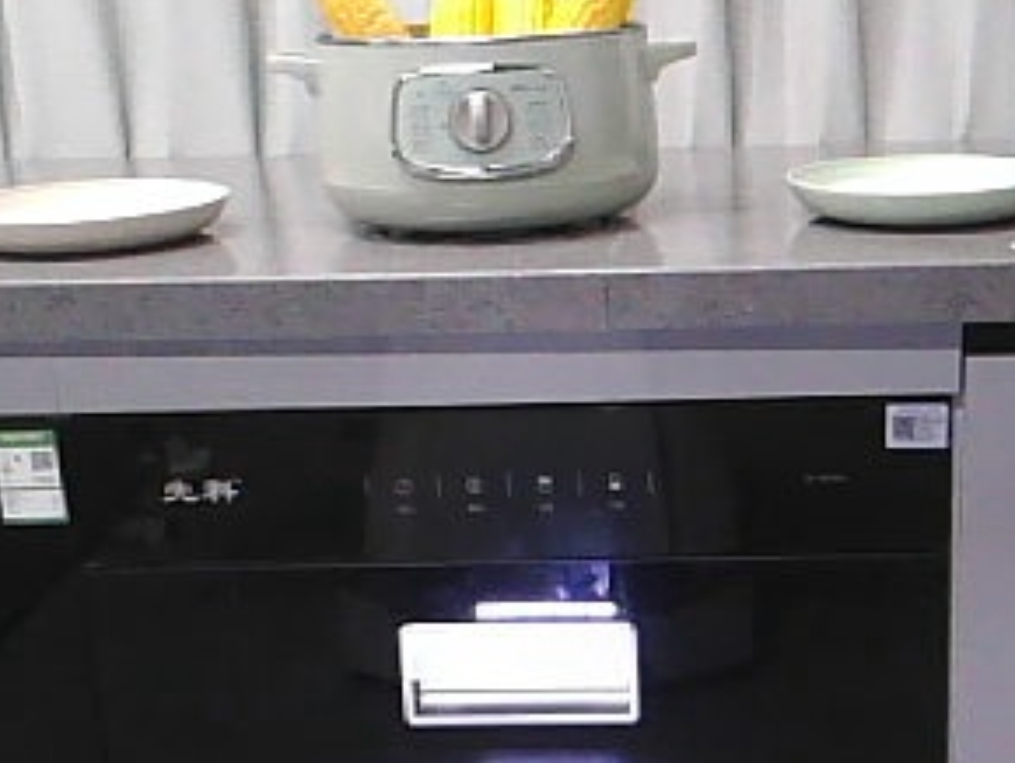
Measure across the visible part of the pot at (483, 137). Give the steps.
Actual size ≈ 13.3 cm
Opposite edges: (480, 41), (487, 234)
Size in pixels = √((487 - 480)² + (234 - 41)²) = 193 px
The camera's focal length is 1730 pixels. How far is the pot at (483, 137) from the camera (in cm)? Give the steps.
Distance = focal length × actual size / size in pixels = 1730 × 13.3 / 193 = 119.2 cm
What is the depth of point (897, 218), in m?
1.232
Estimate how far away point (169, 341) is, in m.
1.114
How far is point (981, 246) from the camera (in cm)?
113.8
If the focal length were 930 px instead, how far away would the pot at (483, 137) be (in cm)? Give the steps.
Distance = focal length × actual size / size in pixels = 930 × 13.3 / 193 = 64.1 cm
